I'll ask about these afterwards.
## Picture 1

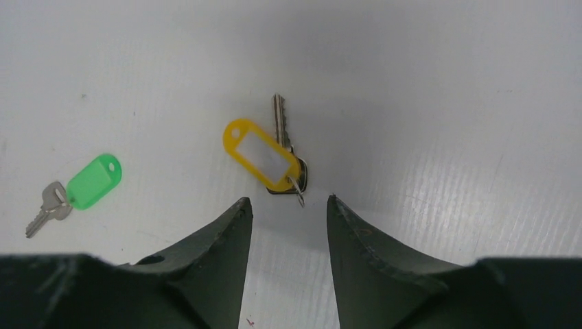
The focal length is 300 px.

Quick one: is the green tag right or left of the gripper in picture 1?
Left.
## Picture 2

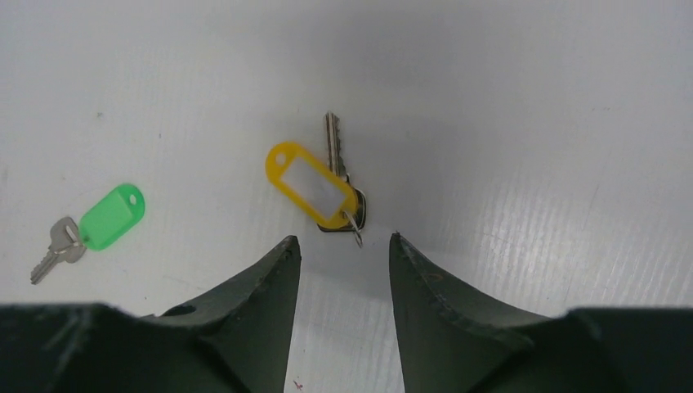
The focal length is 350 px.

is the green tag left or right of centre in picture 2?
Left.
